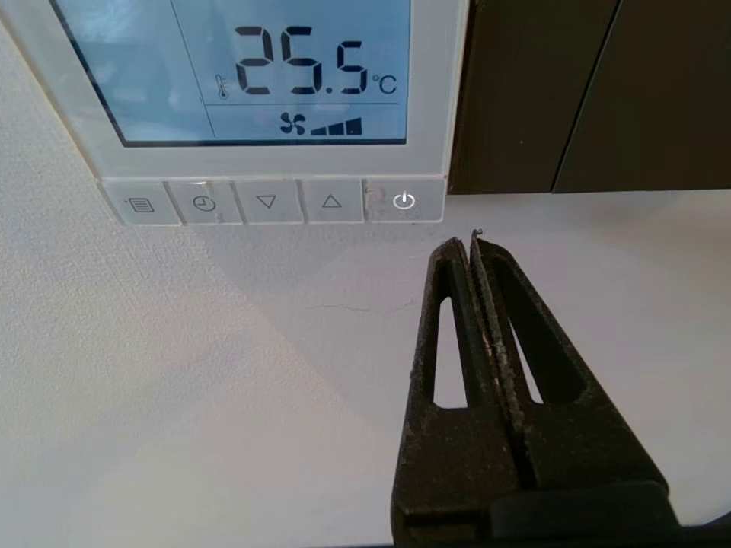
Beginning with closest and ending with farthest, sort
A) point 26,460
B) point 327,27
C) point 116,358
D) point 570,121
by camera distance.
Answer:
point 327,27 → point 570,121 → point 116,358 → point 26,460

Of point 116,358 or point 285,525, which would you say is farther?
point 285,525

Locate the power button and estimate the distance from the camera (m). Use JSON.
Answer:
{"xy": [404, 200], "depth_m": 0.124}

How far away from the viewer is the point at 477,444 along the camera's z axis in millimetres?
78

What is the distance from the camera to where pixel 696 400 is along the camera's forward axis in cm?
26.4

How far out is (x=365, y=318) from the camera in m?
0.204

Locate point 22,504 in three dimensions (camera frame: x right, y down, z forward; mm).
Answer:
(-251, 170, 373)

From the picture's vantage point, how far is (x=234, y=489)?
1.196ft

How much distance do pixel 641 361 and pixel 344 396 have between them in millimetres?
150

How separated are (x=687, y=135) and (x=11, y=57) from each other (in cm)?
16.4

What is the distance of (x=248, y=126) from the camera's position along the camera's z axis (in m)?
0.111

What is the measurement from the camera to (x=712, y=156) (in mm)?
123

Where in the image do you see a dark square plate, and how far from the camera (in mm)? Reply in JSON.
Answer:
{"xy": [557, 92], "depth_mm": 109}

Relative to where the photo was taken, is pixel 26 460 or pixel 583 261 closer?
pixel 583 261

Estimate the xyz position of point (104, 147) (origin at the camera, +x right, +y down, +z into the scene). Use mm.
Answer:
(-59, -29, 115)

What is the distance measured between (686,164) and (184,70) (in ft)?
0.410

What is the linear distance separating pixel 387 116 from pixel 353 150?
1.2 cm

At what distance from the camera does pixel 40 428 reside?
28.2 centimetres

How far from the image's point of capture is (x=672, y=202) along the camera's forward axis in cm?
15.2
